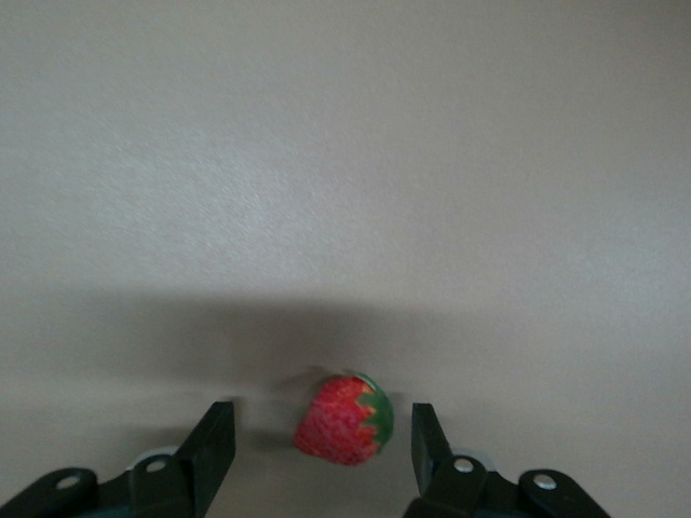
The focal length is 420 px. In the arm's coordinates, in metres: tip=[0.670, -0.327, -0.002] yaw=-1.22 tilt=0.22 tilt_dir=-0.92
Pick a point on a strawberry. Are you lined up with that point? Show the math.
Strawberry: pixel (347, 426)
Where the gripper would land: (322, 421)
Gap right in the picture ≈ 0.007 m
Gap up in the picture ≈ 0.003 m
Picture right, in the arm's axes = (cos(yaw), sin(yaw)) = (cos(-1.22), sin(-1.22)) = (0.344, -0.939)
Picture up, in the arm's axes = (-sin(yaw), cos(yaw)) = (0.939, 0.344)
Move = gap right × picture right + gap up × picture up = 0.007 × (0.344, -0.939) + 0.003 × (0.939, 0.344) = (0.005, -0.006) m
Goal = tip + move = (0.670, -0.327) + (0.005, -0.006) = (0.675, -0.333) m
Distance to move = √(0.005² + (-0.006)²) = 0.008 m
Lined up (within 0.02 m)? 0.008 < 0.02, so yes
